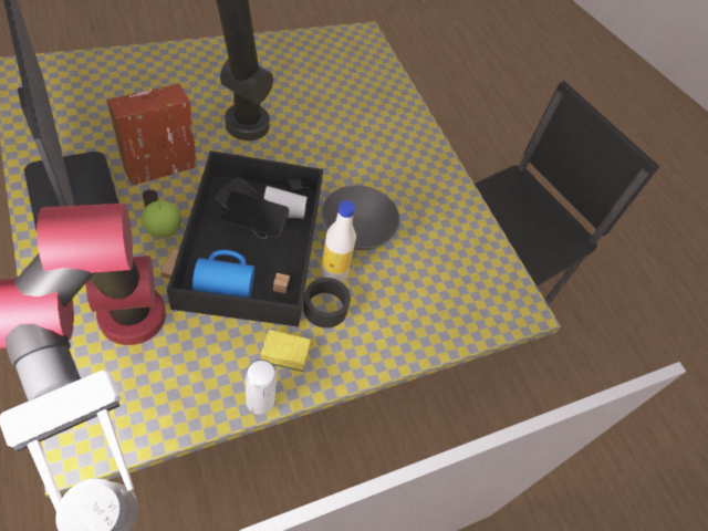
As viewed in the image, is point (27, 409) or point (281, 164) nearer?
point (27, 409)

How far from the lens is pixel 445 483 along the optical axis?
3.496ft

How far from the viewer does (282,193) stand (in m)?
1.399

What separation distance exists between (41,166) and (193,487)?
3.482 ft

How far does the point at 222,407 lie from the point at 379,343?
0.339 meters

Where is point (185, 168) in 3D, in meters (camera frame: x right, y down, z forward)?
(-0.395, -0.228, 1.478)

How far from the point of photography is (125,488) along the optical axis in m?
0.826

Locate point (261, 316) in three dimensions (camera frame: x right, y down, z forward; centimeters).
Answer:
(-18.7, 10.5, 126.9)

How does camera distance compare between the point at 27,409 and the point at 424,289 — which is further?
the point at 424,289

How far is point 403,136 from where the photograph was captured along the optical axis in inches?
65.06

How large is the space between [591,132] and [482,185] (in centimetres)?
41.6

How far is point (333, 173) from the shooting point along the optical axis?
154.4 cm

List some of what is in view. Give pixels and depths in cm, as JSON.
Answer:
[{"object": "monitor", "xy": [79, 166], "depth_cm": 143.7}, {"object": "mug", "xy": [224, 276], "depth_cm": 125.3}, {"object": "box", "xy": [154, 133], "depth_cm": 134.8}, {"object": "bottle", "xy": [340, 243], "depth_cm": 124.3}]

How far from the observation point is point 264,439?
6.716 ft

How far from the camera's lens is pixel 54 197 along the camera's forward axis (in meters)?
1.380

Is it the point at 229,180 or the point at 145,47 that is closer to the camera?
the point at 229,180

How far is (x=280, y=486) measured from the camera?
77.58 inches

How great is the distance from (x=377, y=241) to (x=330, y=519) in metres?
0.673
